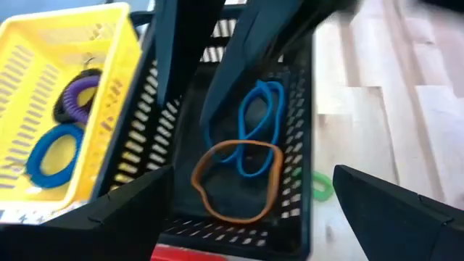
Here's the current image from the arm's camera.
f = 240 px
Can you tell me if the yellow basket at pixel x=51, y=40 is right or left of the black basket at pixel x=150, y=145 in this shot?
left
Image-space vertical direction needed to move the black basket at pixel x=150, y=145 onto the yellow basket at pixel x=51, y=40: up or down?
up
